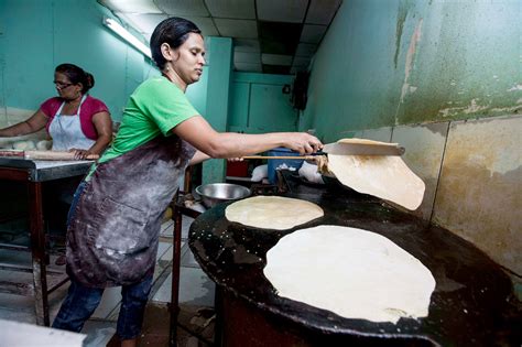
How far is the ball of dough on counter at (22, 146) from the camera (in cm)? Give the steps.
Edge pixels: (12, 146), (35, 144)
True span ~ 21.8 cm
Apparent span = sqrt((35 - 12)**2 + (146 - 144)**2) = 23 px
Focal length ~ 250 px
Depth = focal length * true span / apparent span = 250 * 21.8 / 23 = 237.0 cm
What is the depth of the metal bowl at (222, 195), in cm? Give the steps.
Edge pixels: (200, 202), (249, 189)
True span ~ 36.5 cm
Apparent span = sqrt((249 - 200)**2 + (202 - 189)**2) = 51 px
Depth = focal length * true span / apparent span = 250 * 36.5 / 51 = 178.9 cm
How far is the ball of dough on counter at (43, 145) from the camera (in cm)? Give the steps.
Edge pixels: (35, 145), (51, 145)
True span ~ 16.4 cm
Apparent span = 51 - 35 = 16 px
Depth = focal length * true span / apparent span = 250 * 16.4 / 16 = 256.2 cm
